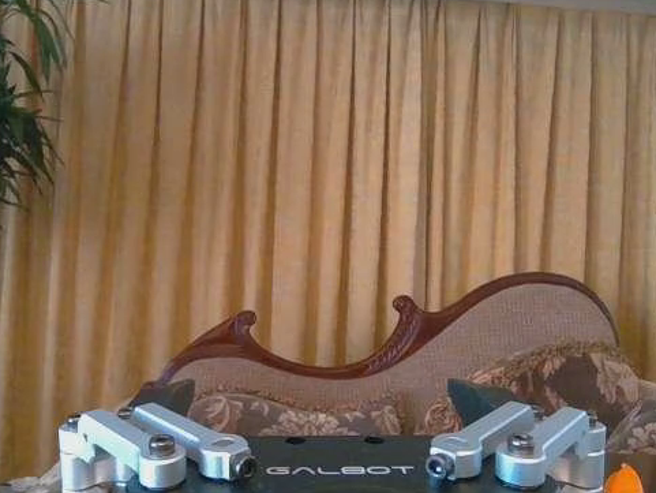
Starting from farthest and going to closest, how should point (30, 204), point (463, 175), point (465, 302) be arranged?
point (463, 175)
point (30, 204)
point (465, 302)

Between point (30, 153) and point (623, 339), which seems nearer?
point (30, 153)

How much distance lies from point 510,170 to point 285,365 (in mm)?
1451

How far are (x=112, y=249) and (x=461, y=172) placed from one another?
1.62 metres

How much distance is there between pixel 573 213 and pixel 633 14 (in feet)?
3.34

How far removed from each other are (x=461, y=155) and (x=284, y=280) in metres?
1.01

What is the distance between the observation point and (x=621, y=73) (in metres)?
2.69

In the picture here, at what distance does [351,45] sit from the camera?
2.49 meters

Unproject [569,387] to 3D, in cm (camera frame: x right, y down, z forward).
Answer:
(73.4, 42.9, 166.4)

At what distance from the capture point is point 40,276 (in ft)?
7.36

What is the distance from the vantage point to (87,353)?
7.458ft

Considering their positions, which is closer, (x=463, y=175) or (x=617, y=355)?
(x=617, y=355)

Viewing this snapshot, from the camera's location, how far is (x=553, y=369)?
5.516ft

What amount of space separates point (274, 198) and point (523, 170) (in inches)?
46.35

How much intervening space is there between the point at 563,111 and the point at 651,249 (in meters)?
0.77

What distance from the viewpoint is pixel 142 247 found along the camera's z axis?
2320 millimetres

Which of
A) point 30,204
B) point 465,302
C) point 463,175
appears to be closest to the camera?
point 465,302

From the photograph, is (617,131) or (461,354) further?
(617,131)

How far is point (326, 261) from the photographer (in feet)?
7.93

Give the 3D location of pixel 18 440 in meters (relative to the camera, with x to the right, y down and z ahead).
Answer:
(-1.334, 0.835, 2.199)

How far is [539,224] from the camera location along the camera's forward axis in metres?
2.60

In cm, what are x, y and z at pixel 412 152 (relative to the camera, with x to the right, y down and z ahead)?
(37.6, -42.1, 245.5)

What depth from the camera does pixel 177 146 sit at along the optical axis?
7.741 ft
